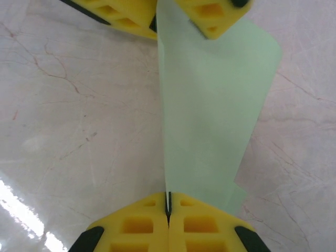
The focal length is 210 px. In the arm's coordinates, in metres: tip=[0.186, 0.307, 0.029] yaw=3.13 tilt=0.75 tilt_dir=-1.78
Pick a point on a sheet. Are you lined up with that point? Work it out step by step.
Sheet: at (210, 104)
Where the gripper would land if lowered vertically: (162, 201)
Gap right in the picture ≈ 0.029 m
Gap up in the picture ≈ 0.056 m
Picture right, in the arm's axes = (cos(yaw), sin(yaw)) = (cos(3.13), sin(3.13)) = (-1.000, 0.012)
Picture up, in the arm's axes = (-sin(yaw), cos(yaw)) = (-0.012, -1.000)
Move = gap right × picture right + gap up × picture up = 0.029 × (-1.000, 0.012) + 0.056 × (-0.012, -1.000) = (-0.030, -0.056) m
Target = tip + move = (0.186, 0.307) + (-0.030, -0.056) = (0.156, 0.251) m
Length of the move = √((-0.030)² + (-0.056)²) = 0.064 m
Lined up (within 0.02 m)? 0.064 ≥ 0.02, so no
